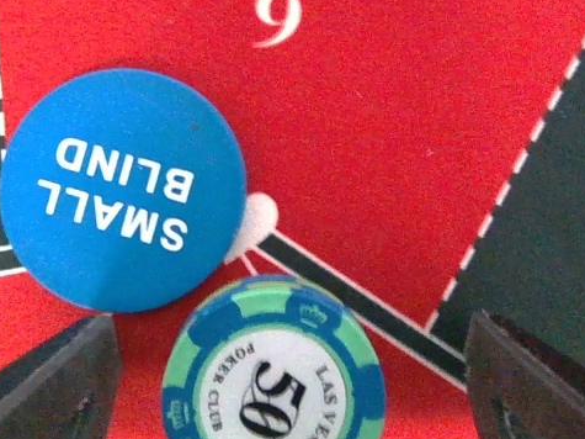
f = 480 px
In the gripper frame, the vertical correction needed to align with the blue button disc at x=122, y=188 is 2.8 centimetres up.
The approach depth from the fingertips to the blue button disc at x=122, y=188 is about 1.2 centimetres.
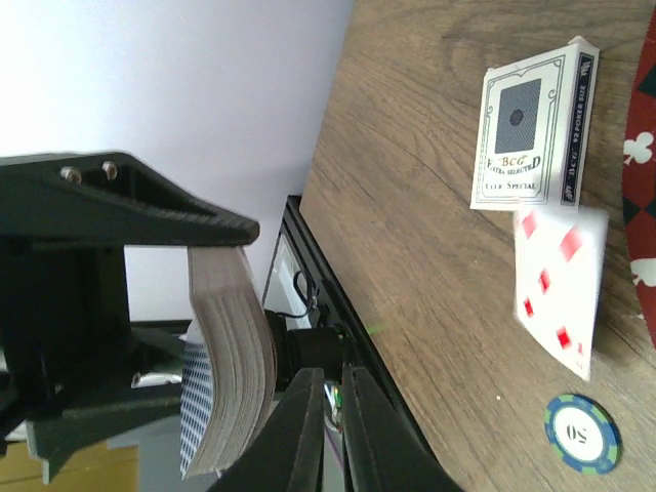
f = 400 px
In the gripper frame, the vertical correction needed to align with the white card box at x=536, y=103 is 5.0 centimetres up.
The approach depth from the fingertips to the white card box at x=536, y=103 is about 16.9 centimetres.
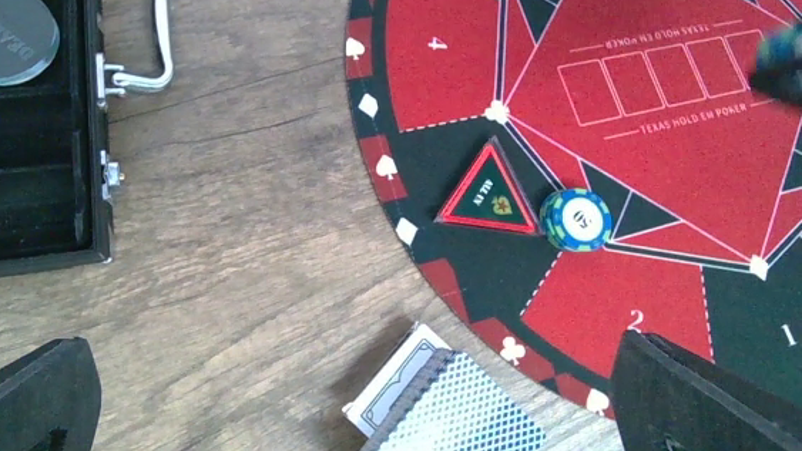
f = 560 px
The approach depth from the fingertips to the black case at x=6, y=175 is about 19.1 centimetres.
